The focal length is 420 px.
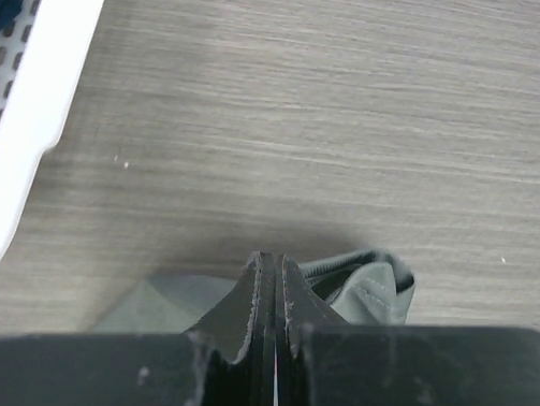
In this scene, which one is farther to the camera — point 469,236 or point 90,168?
point 469,236

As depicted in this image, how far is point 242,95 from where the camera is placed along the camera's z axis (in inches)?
9.81

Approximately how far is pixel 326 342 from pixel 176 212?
0.208 metres

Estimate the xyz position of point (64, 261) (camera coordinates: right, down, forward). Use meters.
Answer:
(-0.108, 0.031, 0.224)

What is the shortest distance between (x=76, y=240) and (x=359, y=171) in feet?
0.539

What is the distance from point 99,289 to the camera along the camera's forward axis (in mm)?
225

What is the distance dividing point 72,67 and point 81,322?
143mm

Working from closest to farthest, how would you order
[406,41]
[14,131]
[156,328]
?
[14,131] → [156,328] → [406,41]

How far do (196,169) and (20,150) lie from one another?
4.64 inches

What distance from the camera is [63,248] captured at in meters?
0.224

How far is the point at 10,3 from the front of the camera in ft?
0.695

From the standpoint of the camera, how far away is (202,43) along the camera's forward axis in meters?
0.249

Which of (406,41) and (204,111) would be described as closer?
(204,111)

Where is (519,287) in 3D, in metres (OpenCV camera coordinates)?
(0.162, 0.055, 0.266)

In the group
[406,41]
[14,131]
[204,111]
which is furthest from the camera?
[406,41]

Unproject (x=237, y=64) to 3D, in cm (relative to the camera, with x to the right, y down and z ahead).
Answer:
(-1.9, -8.1, 25.1)

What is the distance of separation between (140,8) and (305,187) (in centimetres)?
14.0

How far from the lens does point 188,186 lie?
0.782 feet

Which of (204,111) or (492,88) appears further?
(492,88)

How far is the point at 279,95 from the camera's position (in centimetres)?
25.3

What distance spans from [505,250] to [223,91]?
0.669ft

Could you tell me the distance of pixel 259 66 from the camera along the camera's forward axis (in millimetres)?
253

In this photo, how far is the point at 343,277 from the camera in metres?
0.232
